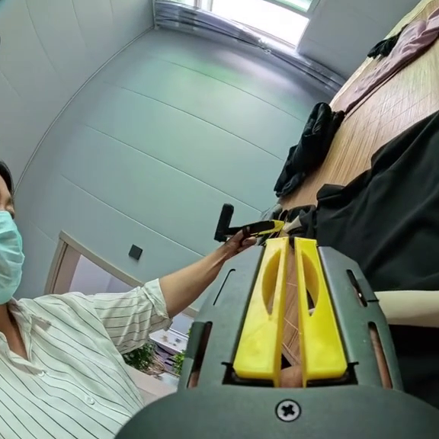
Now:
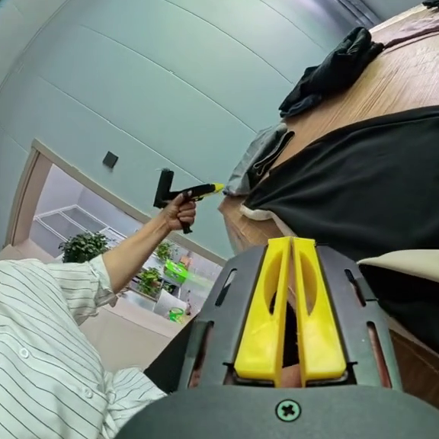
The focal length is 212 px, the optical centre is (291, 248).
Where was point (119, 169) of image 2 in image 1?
[144, 260]
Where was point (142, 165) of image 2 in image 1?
[166, 255]
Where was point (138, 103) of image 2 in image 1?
[155, 200]
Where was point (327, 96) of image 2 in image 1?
[308, 172]
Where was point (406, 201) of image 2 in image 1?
[353, 245]
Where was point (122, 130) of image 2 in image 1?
[144, 225]
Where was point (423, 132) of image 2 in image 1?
[362, 190]
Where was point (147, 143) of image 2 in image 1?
[168, 235]
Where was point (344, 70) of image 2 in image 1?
[315, 147]
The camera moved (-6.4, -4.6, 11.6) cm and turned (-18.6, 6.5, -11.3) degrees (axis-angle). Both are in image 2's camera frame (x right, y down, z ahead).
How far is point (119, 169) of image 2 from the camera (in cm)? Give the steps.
Same point in image 1: (144, 260)
Lens distortion: too large to triangulate
Estimated depth ≈ 138.5 cm
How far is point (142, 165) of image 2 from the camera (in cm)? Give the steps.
Same point in image 1: (166, 255)
Lens distortion: too large to triangulate
Estimated depth ≈ 146.9 cm
